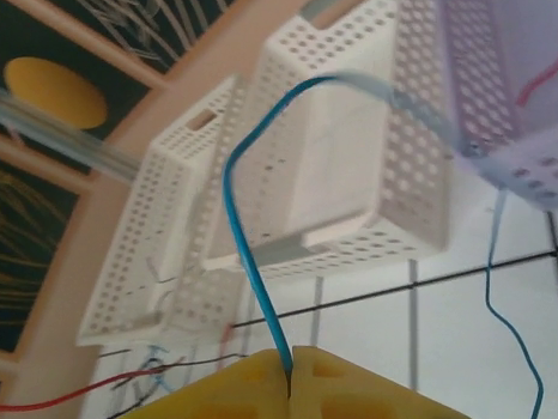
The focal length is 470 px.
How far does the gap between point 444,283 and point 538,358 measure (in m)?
0.078

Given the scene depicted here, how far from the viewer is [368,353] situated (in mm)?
349

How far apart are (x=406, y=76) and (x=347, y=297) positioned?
0.179 metres

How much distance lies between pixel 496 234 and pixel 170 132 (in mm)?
540

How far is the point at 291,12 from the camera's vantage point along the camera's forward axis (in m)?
0.630

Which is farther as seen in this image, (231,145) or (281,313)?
(231,145)

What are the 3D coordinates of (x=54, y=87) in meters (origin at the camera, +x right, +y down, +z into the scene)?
(-0.396, -0.214, 0.824)

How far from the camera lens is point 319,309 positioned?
410mm

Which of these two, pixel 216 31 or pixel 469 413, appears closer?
pixel 469 413

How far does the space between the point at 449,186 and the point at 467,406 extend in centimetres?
15.4

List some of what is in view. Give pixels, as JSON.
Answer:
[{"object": "loose cable", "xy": [229, 184]}]

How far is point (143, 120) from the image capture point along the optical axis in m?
0.870

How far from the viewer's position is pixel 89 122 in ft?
2.937

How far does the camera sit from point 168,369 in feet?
1.878

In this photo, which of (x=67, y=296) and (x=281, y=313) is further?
(x=67, y=296)

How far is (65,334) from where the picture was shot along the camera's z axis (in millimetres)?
818

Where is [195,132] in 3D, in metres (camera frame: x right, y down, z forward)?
(-0.126, -0.117, 0.713)

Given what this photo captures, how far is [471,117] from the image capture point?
0.275m
